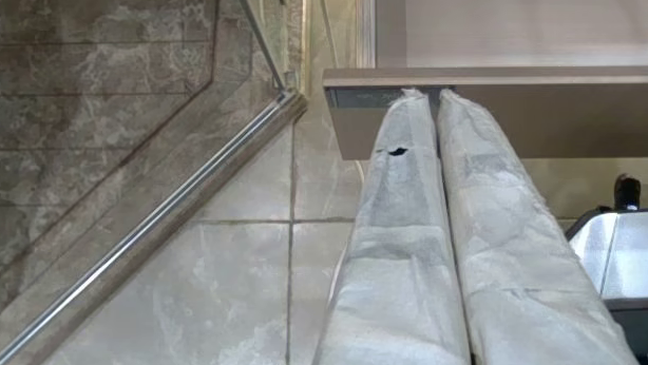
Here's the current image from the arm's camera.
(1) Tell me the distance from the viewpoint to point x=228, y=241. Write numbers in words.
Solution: Ninety-two centimetres
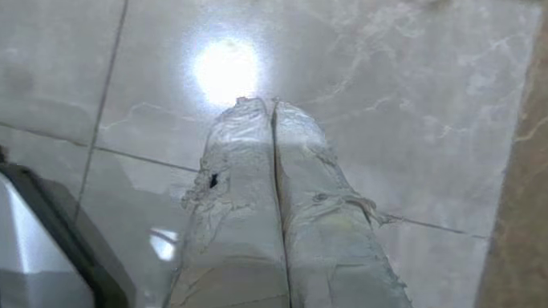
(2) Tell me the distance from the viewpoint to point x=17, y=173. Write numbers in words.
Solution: Forty-eight centimetres
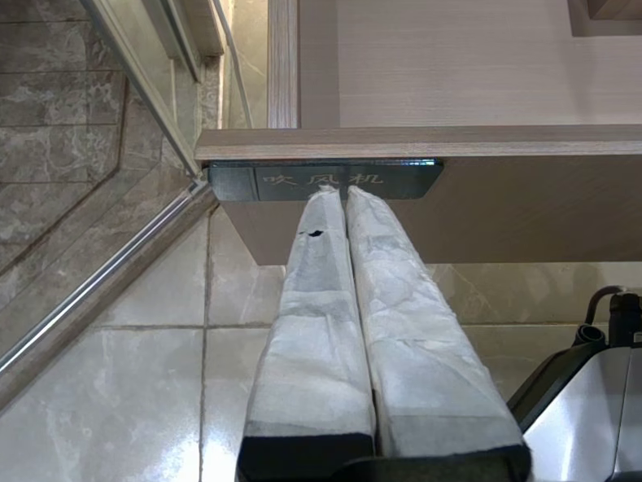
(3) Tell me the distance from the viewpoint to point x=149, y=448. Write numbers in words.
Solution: Fifty-eight centimetres
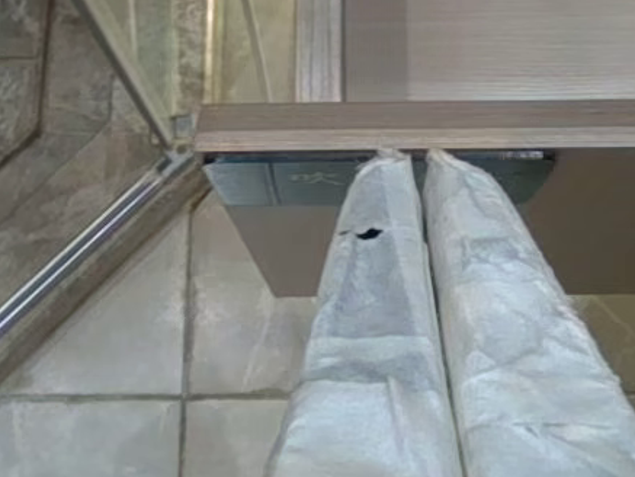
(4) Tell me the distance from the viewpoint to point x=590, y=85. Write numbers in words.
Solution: Forty-six centimetres
